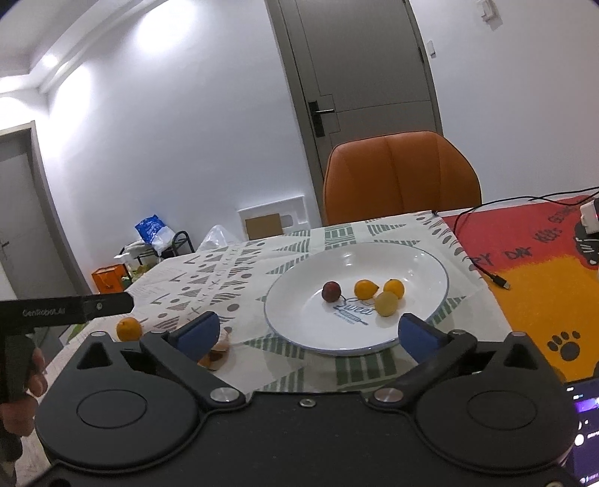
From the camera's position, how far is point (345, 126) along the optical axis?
1.587m

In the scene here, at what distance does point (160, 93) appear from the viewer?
1575 millimetres

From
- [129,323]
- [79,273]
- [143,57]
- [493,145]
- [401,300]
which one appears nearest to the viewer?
[401,300]

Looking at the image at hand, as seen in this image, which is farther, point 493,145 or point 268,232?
point 268,232

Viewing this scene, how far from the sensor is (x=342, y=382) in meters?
0.229

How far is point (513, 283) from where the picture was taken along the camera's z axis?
11.09 inches

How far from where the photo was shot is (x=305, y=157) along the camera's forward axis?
1696mm

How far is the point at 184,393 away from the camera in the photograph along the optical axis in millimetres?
53

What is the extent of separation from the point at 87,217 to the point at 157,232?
1009 mm

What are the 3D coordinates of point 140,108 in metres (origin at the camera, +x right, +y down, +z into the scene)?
(-1.241, -1.035, 1.620)

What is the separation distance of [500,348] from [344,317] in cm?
24.7

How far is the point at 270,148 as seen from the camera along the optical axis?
1694mm

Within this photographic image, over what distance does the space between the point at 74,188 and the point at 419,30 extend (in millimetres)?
3091

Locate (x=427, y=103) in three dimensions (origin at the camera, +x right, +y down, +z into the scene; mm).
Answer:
(749, -893, 1463)

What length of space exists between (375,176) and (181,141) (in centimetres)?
152.3

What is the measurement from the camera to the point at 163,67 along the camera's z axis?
4.895ft

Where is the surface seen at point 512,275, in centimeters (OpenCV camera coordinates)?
(27.1, 3.7, 29.7)

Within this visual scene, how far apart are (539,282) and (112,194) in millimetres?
2602

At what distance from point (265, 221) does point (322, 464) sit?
182.4 cm

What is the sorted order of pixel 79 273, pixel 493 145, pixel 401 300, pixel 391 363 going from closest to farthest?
1. pixel 391 363
2. pixel 401 300
3. pixel 493 145
4. pixel 79 273

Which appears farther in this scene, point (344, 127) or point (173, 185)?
point (173, 185)

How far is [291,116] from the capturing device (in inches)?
62.81
